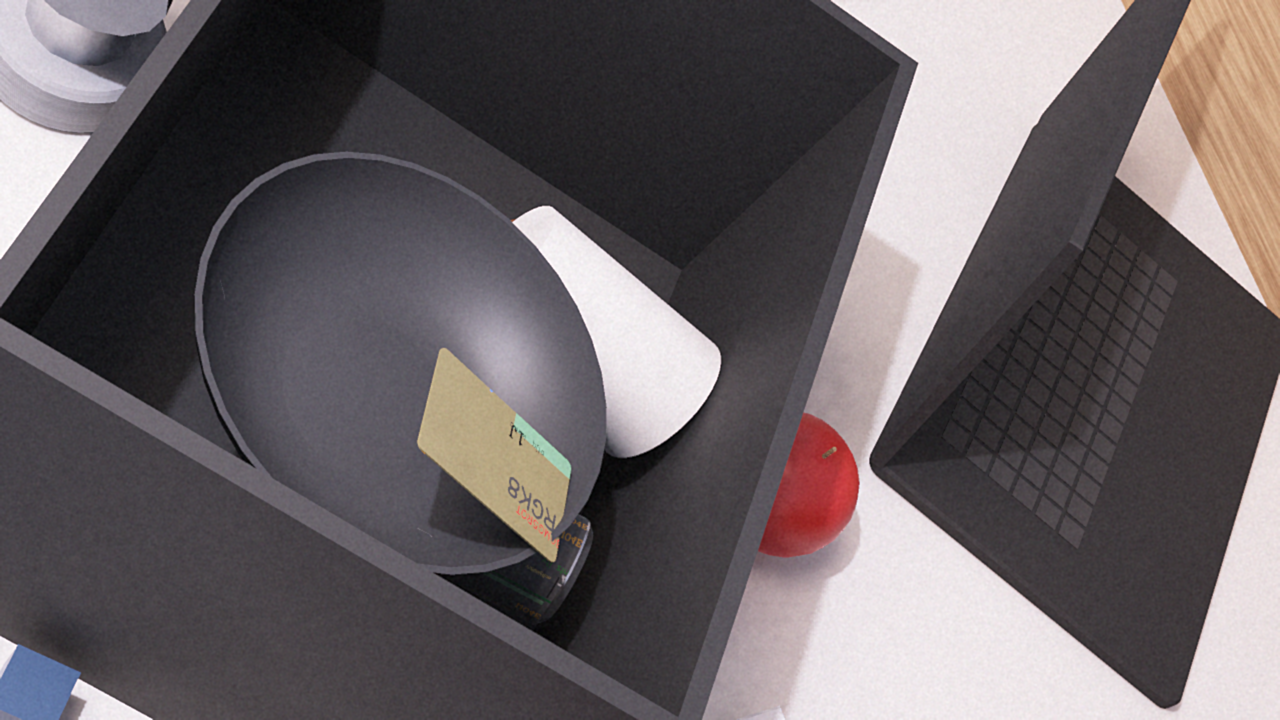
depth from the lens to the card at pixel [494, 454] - 751 mm
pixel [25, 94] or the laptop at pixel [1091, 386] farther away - The laptop at pixel [1091, 386]
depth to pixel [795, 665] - 999 mm
